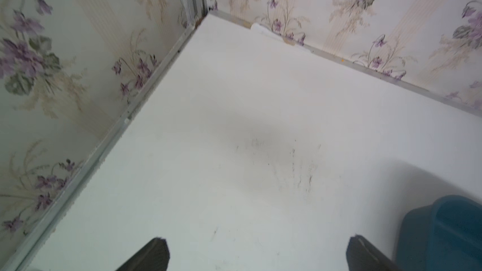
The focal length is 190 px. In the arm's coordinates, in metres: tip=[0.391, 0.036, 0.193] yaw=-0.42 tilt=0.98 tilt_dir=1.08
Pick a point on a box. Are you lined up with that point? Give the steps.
Box: at (475, 249)
Where the gripper would land, going straight down: (245, 247)
Gap right in the image ≈ 0.337 m
Gap up in the image ≈ -0.003 m
Image right, in the arm's axes = (cos(yaw), sin(yaw)) = (cos(-0.42), sin(-0.42)) = (0.913, -0.408)
Image up, in the arm's axes = (-sin(yaw), cos(yaw)) = (0.408, 0.913)
Move = gap right * image right + gap up * image up = 0.337 * (0.913, -0.408) + (-0.003) * (0.408, 0.913) = (0.306, -0.140) m
Target = tip + move = (0.391, 0.036) + (0.306, -0.140) = (0.697, -0.104) m
Length of the move = sqrt(0.306^2 + (-0.140)^2) = 0.337 m
Lined up (within 0.02 m)? 0.337 >= 0.02, so no
